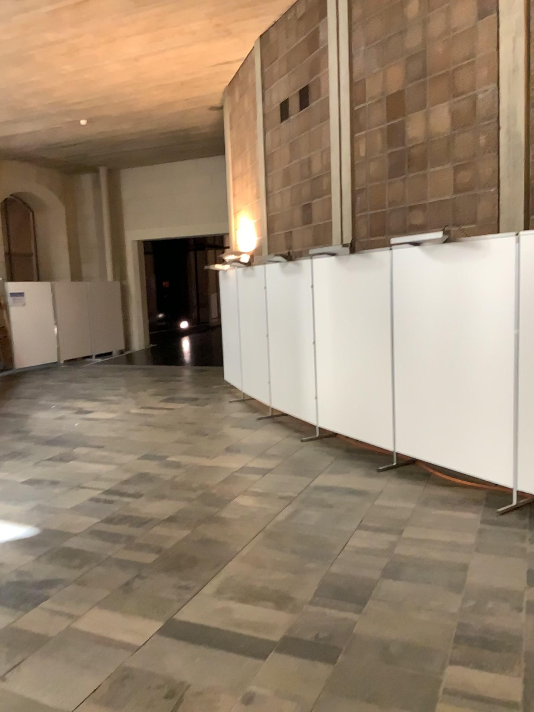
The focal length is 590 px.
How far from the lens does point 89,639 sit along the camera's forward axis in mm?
2857

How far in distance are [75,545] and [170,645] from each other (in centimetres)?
134

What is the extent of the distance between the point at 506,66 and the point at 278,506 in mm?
3605

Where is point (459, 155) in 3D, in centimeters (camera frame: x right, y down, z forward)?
(157, -156, 482)

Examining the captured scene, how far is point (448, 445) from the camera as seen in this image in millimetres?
4820

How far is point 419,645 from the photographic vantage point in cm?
270

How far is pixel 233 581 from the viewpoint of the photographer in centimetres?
335

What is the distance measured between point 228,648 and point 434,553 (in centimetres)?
145

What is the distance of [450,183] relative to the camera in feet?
16.1

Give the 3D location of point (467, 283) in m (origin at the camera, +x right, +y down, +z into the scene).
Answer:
(1.52, -0.49, 4.48)

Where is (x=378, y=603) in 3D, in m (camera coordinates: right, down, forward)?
(0.58, 1.32, 3.06)

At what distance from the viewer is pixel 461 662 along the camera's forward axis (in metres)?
2.57

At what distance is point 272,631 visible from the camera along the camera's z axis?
287 centimetres

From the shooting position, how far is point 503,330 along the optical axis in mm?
4199

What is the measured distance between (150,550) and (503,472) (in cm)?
256

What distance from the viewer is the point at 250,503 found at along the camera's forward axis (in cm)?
448

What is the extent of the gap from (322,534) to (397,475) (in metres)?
1.32
